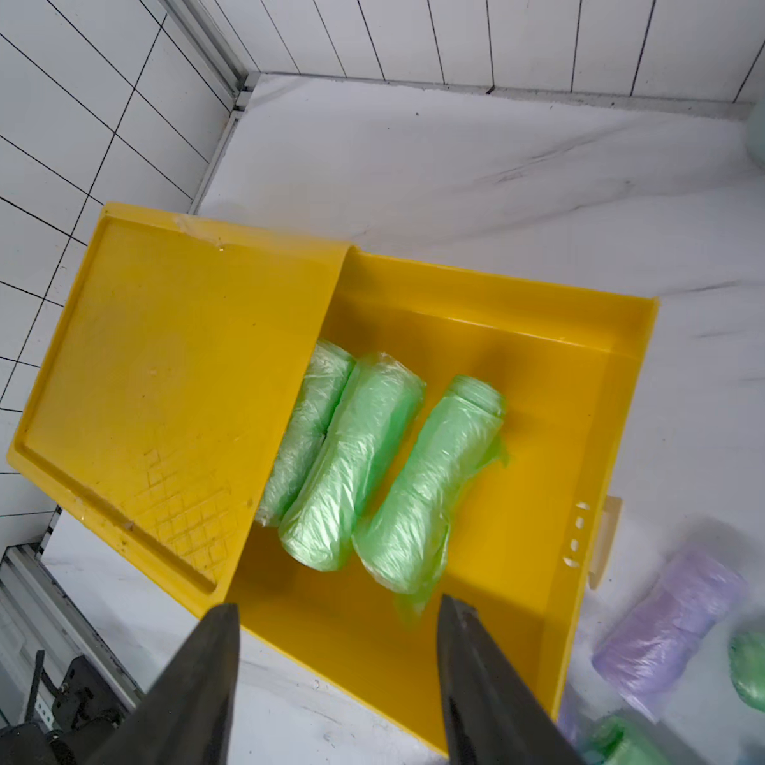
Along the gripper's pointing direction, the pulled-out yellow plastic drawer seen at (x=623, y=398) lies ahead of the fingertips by 0.094 m.
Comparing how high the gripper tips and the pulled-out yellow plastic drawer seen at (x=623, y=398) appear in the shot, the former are lower.
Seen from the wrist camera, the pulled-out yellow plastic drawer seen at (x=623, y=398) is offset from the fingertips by 0.117 m to the right.
